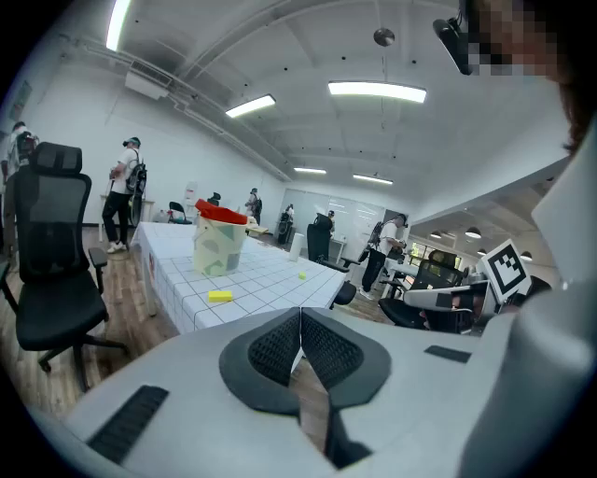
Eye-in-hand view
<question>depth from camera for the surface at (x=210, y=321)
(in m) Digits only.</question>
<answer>0.248</answer>
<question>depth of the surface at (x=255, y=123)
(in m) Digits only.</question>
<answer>3.568</answer>
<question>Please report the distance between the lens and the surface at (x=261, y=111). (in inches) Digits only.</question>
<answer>118.8</answer>
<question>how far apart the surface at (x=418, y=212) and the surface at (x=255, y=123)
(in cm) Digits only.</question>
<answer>620.3</answer>
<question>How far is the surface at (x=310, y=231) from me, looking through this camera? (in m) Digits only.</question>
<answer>1.426</answer>
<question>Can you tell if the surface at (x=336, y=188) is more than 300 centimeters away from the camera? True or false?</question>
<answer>True</answer>
